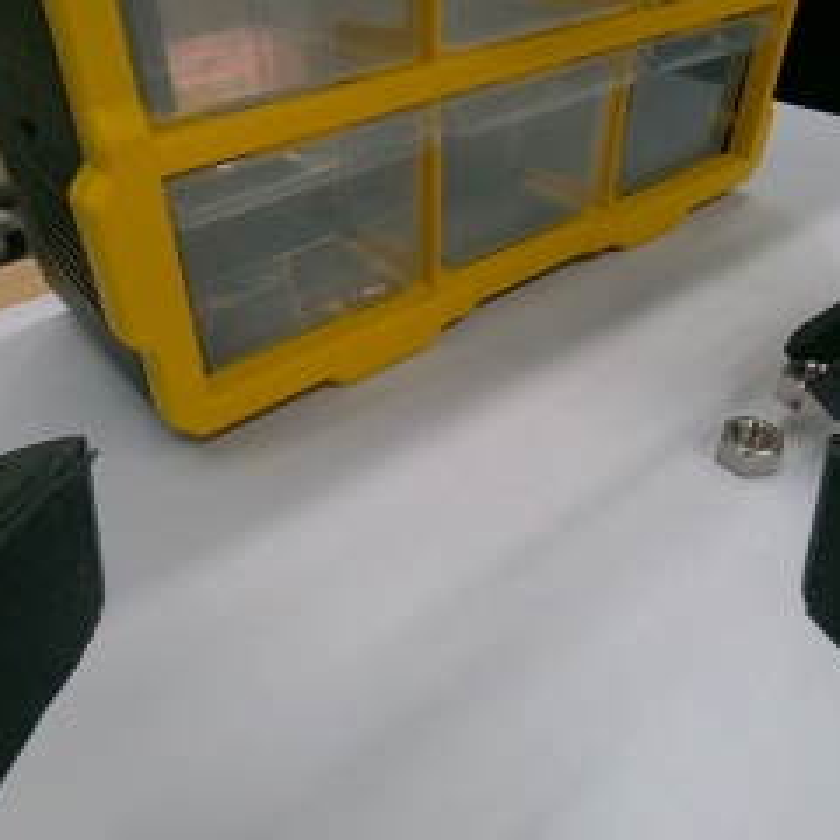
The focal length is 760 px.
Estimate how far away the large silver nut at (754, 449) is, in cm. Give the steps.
Real size ~ 2.1 cm
Edges: (724, 439), (783, 459)
Size in pixels = sqrt((783 - 724)**2 + (459 - 439)**2) = 62 px
Distance from the camera = focal length * real size / size in pixels = 760 * 2.1 / 62 = 25.7 cm
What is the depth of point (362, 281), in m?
0.328
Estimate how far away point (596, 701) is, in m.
0.212
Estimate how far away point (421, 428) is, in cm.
30.8
